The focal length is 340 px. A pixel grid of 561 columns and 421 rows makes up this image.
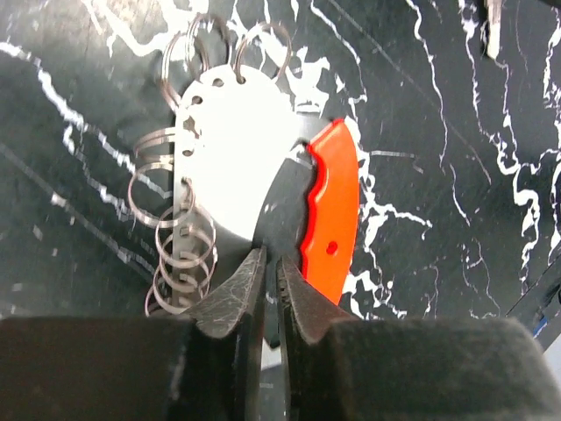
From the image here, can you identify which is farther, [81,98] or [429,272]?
[429,272]

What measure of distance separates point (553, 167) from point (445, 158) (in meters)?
0.127

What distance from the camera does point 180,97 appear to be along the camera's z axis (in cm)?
11.8

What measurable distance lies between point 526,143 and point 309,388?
9.64 inches

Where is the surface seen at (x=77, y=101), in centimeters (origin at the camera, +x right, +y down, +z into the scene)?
(-6.0, -3.4, 10.4)

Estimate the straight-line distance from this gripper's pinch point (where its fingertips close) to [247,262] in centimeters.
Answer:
2.9

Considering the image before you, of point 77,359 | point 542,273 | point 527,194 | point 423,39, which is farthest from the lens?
point 542,273

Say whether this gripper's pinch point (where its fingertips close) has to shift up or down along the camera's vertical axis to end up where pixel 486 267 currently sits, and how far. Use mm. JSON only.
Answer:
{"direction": "down", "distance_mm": 22}

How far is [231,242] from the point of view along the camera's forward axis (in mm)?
145

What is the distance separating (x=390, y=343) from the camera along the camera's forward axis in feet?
0.104

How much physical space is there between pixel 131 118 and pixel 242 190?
4.9 cm

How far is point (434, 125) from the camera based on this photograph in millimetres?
180

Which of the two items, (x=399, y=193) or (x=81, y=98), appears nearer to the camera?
(x=81, y=98)

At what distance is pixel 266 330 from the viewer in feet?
0.559

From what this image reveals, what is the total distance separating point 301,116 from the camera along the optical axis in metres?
0.141

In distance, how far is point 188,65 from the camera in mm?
115

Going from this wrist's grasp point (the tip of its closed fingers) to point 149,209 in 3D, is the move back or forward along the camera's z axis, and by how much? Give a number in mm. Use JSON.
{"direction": "back", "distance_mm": 24}

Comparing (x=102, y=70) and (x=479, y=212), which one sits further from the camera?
(x=479, y=212)

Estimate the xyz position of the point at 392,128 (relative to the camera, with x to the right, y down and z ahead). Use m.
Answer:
(0.058, -0.041, 0.167)

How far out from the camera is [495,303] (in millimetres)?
282

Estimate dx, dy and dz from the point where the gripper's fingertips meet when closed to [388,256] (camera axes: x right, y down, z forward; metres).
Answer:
(0.068, 0.006, 0.047)

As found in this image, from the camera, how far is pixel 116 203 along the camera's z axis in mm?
119

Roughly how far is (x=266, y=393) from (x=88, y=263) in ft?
0.397

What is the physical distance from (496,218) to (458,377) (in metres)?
0.251

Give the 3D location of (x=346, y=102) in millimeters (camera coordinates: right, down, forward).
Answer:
(32, -48, 150)

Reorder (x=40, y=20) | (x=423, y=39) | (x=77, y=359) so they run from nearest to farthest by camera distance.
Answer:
(x=77, y=359)
(x=40, y=20)
(x=423, y=39)

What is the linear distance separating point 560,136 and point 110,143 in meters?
0.291
